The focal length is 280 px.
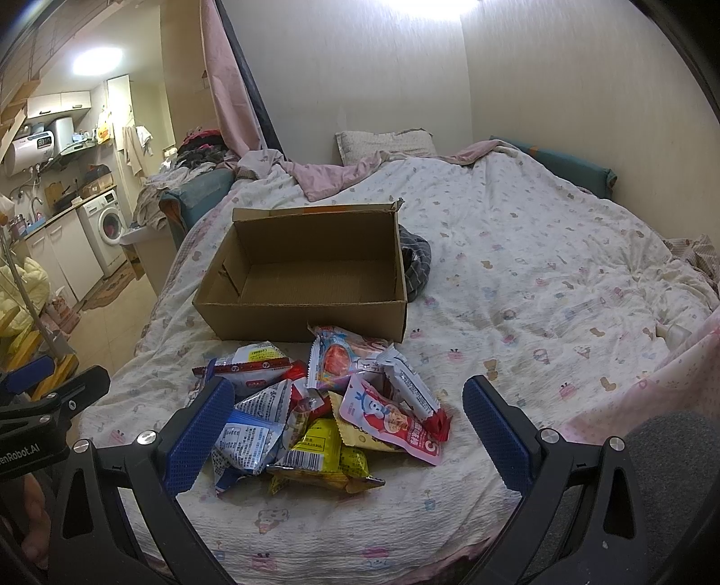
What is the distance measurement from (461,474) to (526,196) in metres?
0.921

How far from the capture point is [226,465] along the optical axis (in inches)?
7.98

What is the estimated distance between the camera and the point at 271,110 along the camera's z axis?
1.449 m

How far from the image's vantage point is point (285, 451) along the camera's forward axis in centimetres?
19.5

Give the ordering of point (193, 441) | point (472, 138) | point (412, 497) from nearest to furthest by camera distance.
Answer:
point (193, 441), point (412, 497), point (472, 138)

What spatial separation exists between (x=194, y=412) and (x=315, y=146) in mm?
1859

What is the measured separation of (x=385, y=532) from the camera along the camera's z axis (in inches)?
6.02

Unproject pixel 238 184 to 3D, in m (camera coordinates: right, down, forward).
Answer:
(-0.404, -0.424, 0.902)

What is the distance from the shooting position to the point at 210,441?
81 mm

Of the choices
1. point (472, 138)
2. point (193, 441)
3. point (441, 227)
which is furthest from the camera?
point (472, 138)

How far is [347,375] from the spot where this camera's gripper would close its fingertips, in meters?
0.129

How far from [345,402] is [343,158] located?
5.354 feet

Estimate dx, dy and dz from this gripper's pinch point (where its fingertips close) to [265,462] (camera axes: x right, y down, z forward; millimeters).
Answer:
(-65, 88, 51)

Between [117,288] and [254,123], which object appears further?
[117,288]

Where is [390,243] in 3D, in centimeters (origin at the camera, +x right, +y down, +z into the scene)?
(7.1, -9.5, 46.1)

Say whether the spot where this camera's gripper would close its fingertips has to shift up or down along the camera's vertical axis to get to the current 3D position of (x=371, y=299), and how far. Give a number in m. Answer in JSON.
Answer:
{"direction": "up", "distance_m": 0.036}

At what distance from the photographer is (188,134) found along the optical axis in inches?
48.18

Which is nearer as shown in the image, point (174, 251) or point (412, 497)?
point (412, 497)

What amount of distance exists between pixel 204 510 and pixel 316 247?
426 mm

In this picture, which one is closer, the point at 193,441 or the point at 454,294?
the point at 193,441

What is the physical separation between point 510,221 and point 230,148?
1.117 metres

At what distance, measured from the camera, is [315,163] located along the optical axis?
167.2 cm

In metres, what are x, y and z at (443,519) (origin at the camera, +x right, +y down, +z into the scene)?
(0.074, 0.172, 0.157)

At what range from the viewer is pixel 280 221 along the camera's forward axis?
1.443ft

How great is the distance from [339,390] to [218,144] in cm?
121.6

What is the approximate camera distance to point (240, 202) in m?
0.728

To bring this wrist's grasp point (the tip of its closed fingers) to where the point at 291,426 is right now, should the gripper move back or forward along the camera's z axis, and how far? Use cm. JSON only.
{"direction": "forward", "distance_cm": 7.8}
